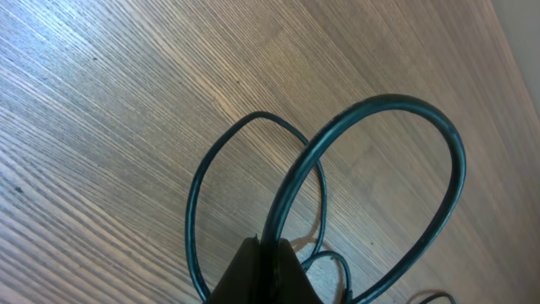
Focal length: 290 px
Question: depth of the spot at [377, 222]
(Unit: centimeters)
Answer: ~35.0 centimeters

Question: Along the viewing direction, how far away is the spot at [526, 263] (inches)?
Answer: ~20.5 inches

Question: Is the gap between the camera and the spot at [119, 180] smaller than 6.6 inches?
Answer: no

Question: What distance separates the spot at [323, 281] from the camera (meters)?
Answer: ~0.325 meters

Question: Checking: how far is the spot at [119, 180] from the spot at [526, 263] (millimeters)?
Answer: ~683 millimeters

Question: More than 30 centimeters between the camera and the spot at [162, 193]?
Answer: no

